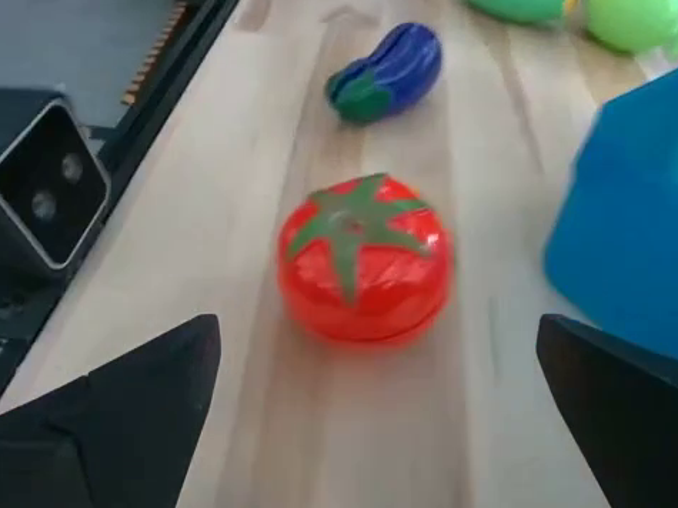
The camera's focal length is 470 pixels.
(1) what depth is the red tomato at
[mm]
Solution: approximately 126 millimetres
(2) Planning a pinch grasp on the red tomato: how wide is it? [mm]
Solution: approximately 51 millimetres
